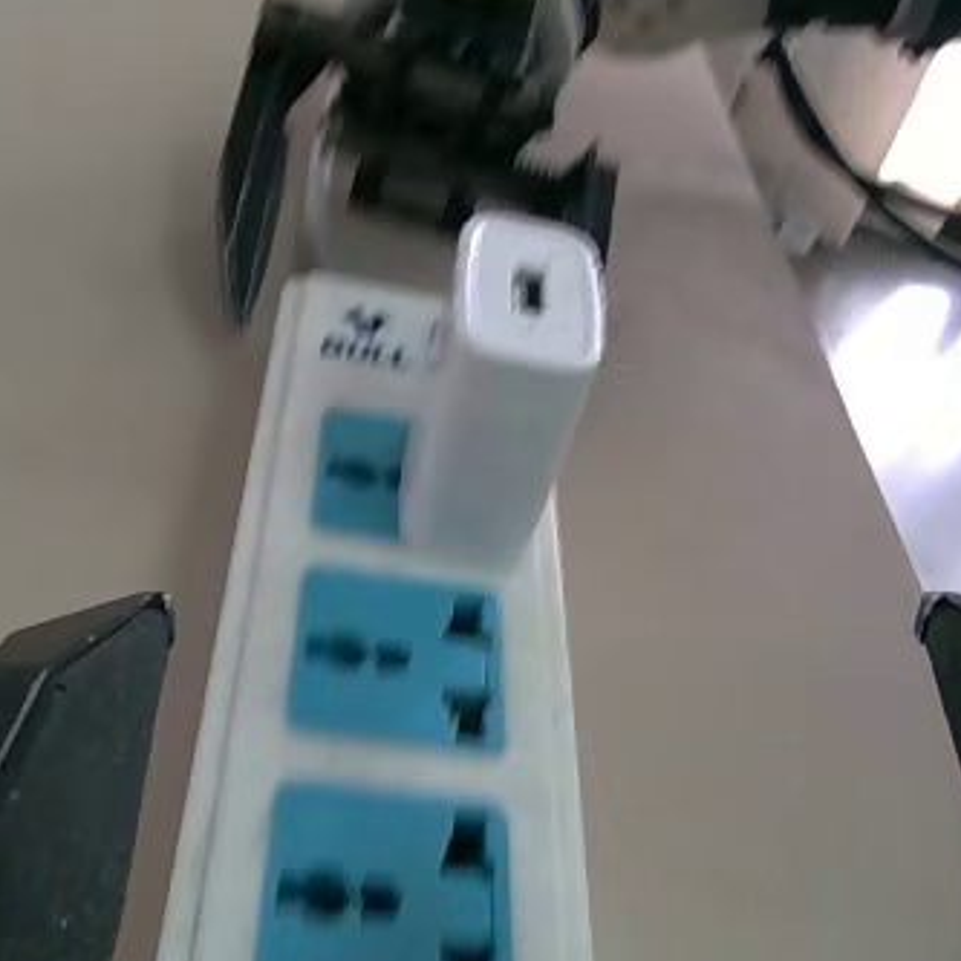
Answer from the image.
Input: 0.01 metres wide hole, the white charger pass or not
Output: No
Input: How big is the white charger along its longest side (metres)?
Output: Approximately 0.058 metres
